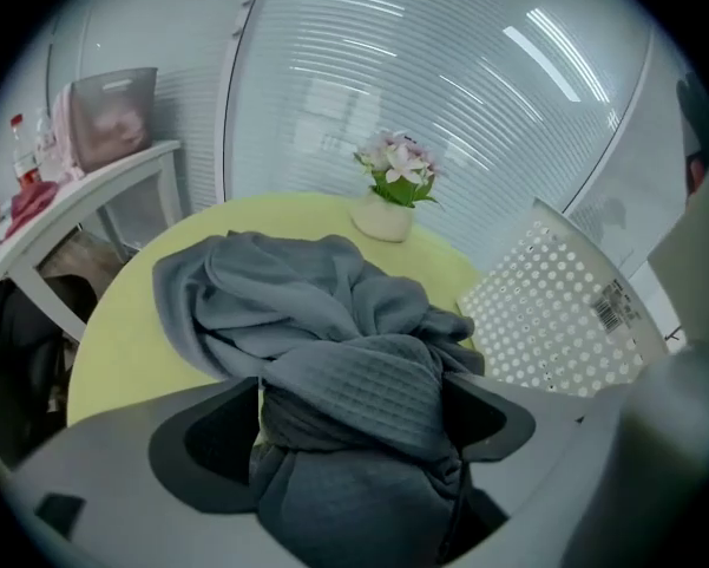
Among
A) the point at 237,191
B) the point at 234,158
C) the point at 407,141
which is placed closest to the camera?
the point at 407,141

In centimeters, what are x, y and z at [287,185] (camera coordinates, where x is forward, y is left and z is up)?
(49.9, 20.8, 30.6)

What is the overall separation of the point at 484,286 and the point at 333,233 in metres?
0.271

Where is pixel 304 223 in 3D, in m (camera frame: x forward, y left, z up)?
(0.317, 0.092, 0.112)

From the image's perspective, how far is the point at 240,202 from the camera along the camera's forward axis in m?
0.301

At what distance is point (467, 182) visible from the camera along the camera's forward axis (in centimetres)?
42.7

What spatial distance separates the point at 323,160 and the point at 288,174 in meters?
0.118

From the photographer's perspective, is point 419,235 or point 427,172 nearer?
point 427,172

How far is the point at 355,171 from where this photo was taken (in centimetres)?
45.8

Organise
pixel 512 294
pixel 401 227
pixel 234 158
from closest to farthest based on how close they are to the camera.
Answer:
pixel 512 294, pixel 401 227, pixel 234 158

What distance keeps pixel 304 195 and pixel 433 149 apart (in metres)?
0.355

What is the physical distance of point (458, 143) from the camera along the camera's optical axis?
14.17 inches

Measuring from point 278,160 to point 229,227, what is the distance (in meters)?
0.333

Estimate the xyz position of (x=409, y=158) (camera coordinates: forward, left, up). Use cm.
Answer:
(23.8, -8.5, 19.4)

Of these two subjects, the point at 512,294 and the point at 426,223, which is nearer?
the point at 512,294

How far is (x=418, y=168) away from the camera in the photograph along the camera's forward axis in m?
0.239

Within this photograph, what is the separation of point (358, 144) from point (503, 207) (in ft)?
1.581

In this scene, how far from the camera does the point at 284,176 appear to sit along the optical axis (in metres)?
0.478

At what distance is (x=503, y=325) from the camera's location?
0.195 metres

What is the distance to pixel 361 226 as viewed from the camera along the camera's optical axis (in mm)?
342

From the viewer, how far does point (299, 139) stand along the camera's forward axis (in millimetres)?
401

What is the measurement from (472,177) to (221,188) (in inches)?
30.78
